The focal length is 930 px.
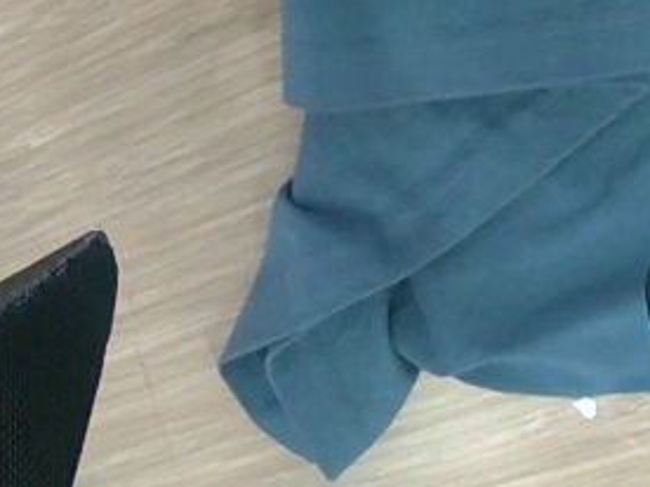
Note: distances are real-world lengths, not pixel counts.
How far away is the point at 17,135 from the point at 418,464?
0.186 metres

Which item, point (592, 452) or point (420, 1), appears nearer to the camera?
point (420, 1)

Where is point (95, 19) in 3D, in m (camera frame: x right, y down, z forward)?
(-0.078, -0.077, 0.318)

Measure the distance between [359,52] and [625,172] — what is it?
94mm

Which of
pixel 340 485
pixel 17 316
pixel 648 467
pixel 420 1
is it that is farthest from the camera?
pixel 340 485

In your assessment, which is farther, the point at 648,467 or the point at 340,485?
the point at 340,485

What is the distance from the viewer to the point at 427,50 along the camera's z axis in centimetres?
26.5

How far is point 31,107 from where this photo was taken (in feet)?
1.099

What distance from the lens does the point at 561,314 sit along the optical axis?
30.3 cm

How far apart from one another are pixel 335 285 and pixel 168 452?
0.117 metres

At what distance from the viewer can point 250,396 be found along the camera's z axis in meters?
0.331

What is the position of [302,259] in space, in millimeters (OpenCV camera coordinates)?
(-7, 5, 296)

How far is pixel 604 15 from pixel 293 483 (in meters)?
0.204

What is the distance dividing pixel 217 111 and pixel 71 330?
191 mm

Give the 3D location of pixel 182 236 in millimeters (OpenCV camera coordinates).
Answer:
(-50, -3, 335)

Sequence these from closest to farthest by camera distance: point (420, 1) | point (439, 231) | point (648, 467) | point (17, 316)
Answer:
point (17, 316)
point (420, 1)
point (439, 231)
point (648, 467)

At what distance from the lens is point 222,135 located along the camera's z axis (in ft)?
1.046

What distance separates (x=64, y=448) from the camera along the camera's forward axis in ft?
0.435

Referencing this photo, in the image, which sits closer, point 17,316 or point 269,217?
point 17,316

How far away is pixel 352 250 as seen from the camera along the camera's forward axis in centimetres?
28.8

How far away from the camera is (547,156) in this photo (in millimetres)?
287

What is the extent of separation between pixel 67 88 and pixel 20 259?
0.229 ft

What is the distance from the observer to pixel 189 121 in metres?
0.321
